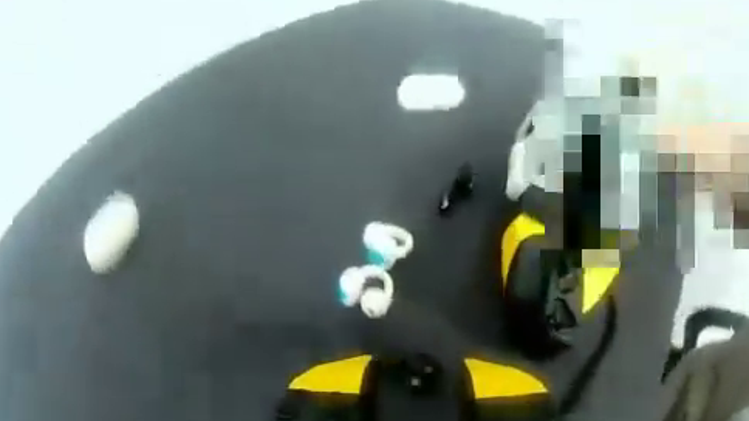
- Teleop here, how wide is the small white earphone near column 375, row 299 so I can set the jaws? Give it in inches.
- Around 1.1 inches.
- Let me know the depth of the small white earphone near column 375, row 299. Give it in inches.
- Around 6.3 inches.
